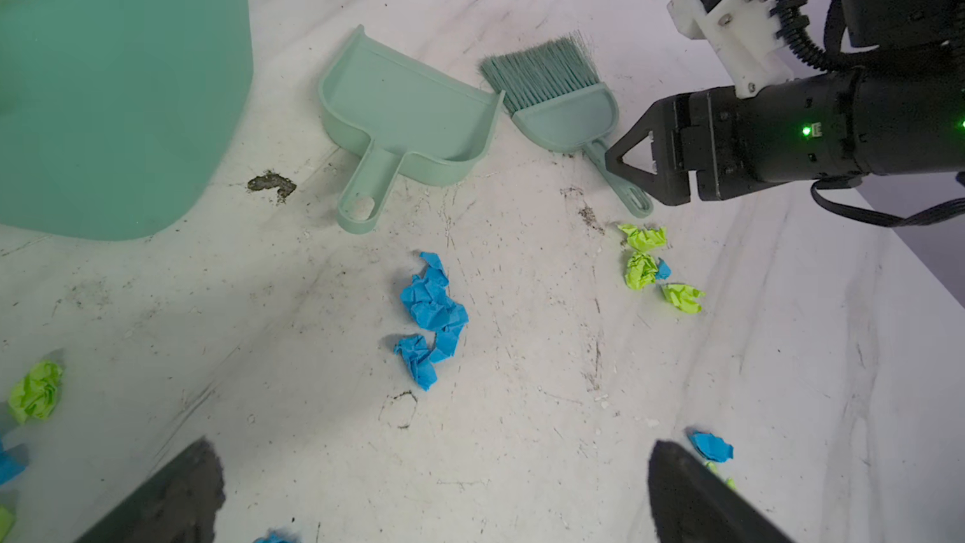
**If the gripper stays where it is, which is farther from its fingertips, the mint-green dustpan at 401,105 or the teal bin at 104,112?**
The mint-green dustpan

**To get to the teal bin at 104,112 in this view, which way must the paper scraps at 434,310 slide, left or right?**
Left

**Hey, if I nudge the gripper 3.8 inches forward, are the fingertips going to end up past the paper scraps at 434,310?**
No

**The teal bin at 104,112 is the goal: which vertical direction on screen gets the paper scraps at 434,310 there?**
Up

